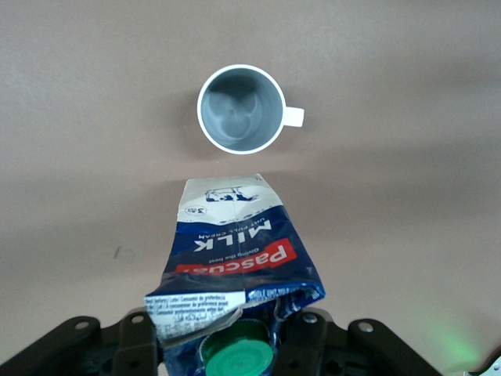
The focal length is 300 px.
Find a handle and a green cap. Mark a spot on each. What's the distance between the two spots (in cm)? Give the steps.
Handle: at (293, 113), depth ≈ 30.1 cm
Green cap: at (239, 350), depth ≈ 12.0 cm
Difference in the image plane ≈ 14.7 cm
Depth difference = 30.1 - 12.0 = 18.1 cm
Total distance = √(difference in the image plane² + depth difference²) = √(14.7² + 18.1²) = 23.3 cm
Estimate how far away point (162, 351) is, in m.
0.118
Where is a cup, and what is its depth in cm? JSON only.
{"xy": [244, 113], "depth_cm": 37.5}
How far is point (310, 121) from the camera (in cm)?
39.0
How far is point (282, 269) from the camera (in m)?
0.126
